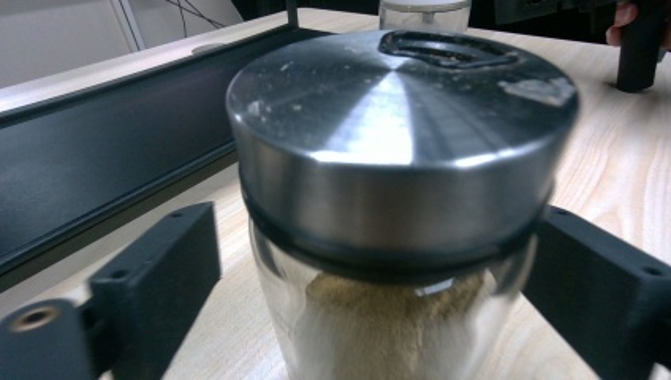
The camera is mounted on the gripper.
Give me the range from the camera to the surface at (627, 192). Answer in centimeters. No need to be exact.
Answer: around 22 cm
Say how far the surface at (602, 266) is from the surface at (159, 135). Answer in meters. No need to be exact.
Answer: around 0.34 m
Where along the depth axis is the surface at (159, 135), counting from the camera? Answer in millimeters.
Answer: around 324 mm
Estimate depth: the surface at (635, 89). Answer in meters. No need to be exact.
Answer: around 0.33 m
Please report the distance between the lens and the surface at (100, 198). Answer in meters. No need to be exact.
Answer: around 0.25 m
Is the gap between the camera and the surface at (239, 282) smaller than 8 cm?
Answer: no
